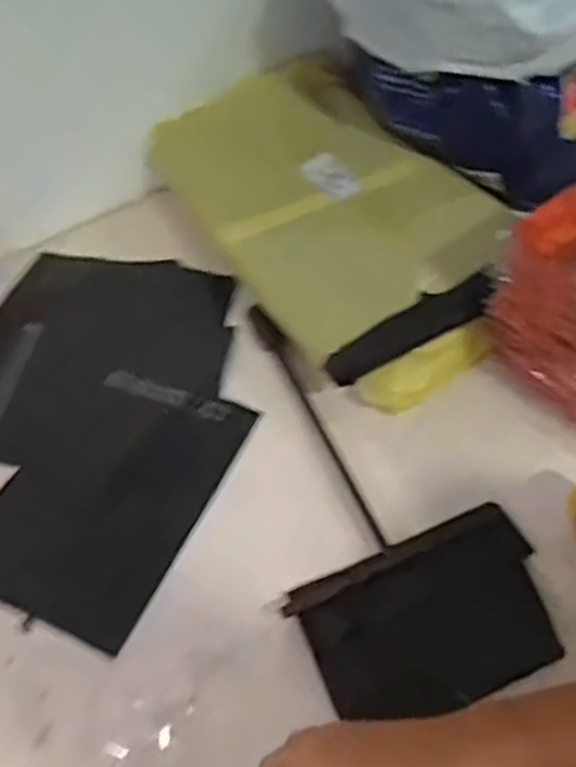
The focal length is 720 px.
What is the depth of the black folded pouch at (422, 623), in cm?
52.5
